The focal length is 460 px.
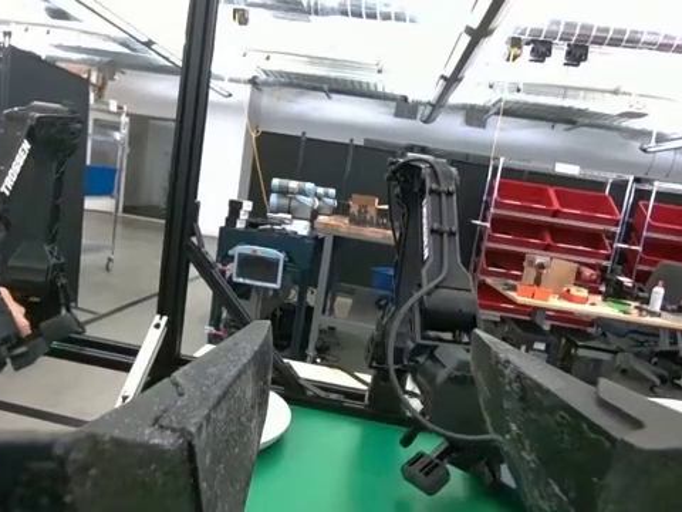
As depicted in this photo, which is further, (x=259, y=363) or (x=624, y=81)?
(x=624, y=81)

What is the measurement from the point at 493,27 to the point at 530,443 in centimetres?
313.5

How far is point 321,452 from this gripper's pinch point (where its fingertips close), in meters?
0.531

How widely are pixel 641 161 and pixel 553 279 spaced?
8.847ft

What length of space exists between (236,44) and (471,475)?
185.38 inches

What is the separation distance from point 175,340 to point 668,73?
4737 millimetres

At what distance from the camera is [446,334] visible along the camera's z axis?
526mm

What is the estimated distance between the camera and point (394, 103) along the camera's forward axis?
4.972 meters

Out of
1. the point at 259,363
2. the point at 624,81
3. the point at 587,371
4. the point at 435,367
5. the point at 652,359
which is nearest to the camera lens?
the point at 259,363

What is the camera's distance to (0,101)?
8.181ft

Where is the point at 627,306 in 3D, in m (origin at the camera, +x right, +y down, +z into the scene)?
(1.811, 0.321, 2.983)

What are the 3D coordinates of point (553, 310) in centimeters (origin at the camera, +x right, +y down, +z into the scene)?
(127.8, 33.1, 282.9)

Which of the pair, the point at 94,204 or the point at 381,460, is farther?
the point at 94,204

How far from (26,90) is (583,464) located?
3356 mm

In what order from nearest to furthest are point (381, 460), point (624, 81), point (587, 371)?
1. point (381, 460)
2. point (587, 371)
3. point (624, 81)

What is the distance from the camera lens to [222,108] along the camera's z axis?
4.863m

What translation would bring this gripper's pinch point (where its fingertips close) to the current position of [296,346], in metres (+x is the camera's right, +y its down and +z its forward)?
(-0.294, 0.553, 2.798)

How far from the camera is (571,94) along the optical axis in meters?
4.491

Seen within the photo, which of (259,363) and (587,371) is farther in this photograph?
(587,371)

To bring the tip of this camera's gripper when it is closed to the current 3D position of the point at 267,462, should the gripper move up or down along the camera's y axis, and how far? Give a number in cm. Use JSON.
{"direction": "down", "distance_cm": 22.9}

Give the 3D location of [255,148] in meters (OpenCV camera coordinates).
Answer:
(-0.903, -1.116, 4.761)

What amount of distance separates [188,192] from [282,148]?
13.708 ft

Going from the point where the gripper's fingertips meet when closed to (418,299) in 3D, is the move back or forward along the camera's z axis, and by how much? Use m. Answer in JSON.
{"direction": "forward", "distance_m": 0.416}

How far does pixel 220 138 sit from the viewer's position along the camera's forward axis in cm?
486.3

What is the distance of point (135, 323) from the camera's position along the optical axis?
3.287m

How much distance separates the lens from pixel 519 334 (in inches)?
109.11

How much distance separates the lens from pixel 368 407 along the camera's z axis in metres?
0.704
